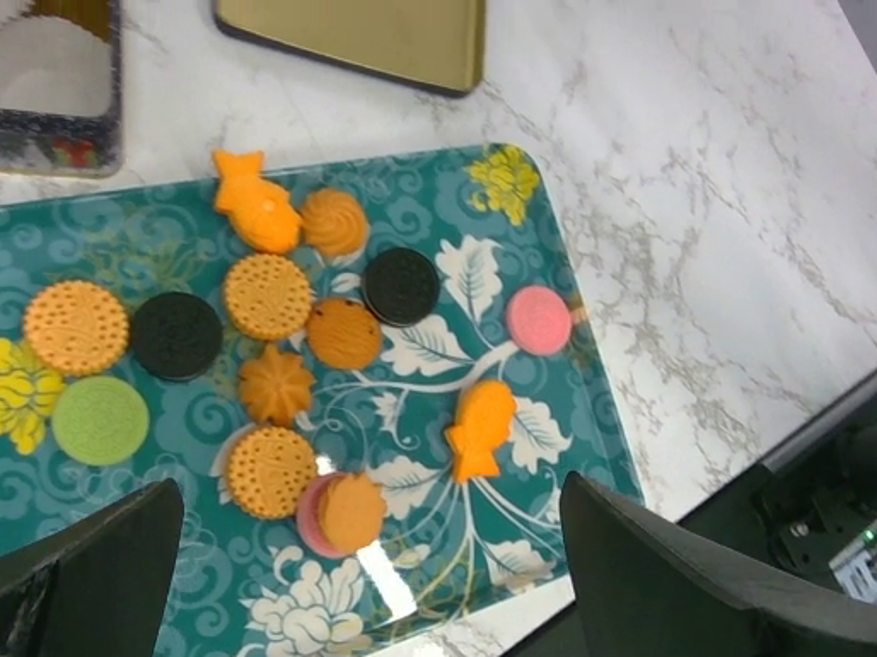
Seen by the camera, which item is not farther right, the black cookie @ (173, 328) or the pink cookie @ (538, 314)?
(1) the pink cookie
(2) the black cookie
2
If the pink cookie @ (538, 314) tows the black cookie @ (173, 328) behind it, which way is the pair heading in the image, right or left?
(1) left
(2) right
2
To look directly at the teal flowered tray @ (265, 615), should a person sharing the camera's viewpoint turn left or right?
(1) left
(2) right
1
